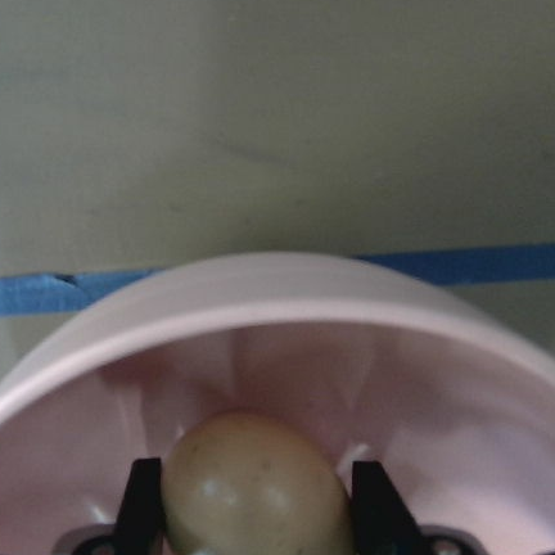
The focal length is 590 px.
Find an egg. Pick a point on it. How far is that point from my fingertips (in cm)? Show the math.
Where the fingertips would meet: at (256, 494), depth ≈ 16.0 cm
Egg: at (256, 504), depth ≈ 12.7 cm
Forward = object depth - fingertip depth = 12.7 - 16.0 = -3.3 cm
Right of the fingertips ≈ -0.2 cm
Down from the fingertips ≈ -1.0 cm
Total distance = √(forward² + right² + down²) = √((-3.3)² + (-0.2)² + (-1.0)²) = 3.5 cm
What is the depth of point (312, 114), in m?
0.12
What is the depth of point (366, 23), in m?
0.11
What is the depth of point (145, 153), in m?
0.12
